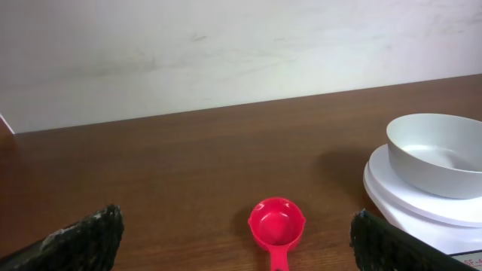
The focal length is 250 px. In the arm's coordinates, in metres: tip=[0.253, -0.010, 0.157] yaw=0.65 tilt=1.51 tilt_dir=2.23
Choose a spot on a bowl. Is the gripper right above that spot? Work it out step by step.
Bowl: at (434, 139)
Going straight down, the gripper lands: below the picture
Offset right in the picture: about 0.241 m
Offset up in the picture: about 0.206 m
Picture right, in the arm's axes = (cos(yaw), sin(yaw)) = (cos(0.65), sin(0.65)) = (0.796, 0.605)
Picture up, in the arm's axes = (-sin(yaw), cos(yaw)) = (-0.605, 0.796)
Move = offset right * picture right + offset up * picture up = 0.241 * (0.796, 0.605) + 0.206 * (-0.605, 0.796) = (0.067, 0.310) m
New position = tip + move = (0.253, -0.010) + (0.067, 0.310) = (0.320, 0.300) m
Length of the move = sqrt(0.067^2 + 0.310^2) = 0.317 m
Lined up (within 0.02 m)? 0.317 >= 0.02, so no
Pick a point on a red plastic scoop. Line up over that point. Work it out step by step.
Red plastic scoop: at (276, 220)
Going straight down, the gripper lands: below the picture
Offset right in the picture: about 0.023 m
Offset up in the picture: about 0.133 m
Picture right, in the arm's axes = (cos(yaw), sin(yaw)) = (cos(0.65), sin(0.65)) = (0.796, 0.605)
Picture up, in the arm's axes = (-sin(yaw), cos(yaw)) = (-0.605, 0.796)
Move = offset right * picture right + offset up * picture up = 0.023 * (0.796, 0.605) + 0.133 * (-0.605, 0.796) = (-0.062, 0.120) m
New position = tip + move = (0.253, -0.010) + (-0.062, 0.120) = (0.191, 0.110) m
Length of the move = sqrt((-0.062)^2 + 0.120^2) = 0.135 m
Lined up to begin with (within 0.02 m)? 0.135 >= 0.02, so no
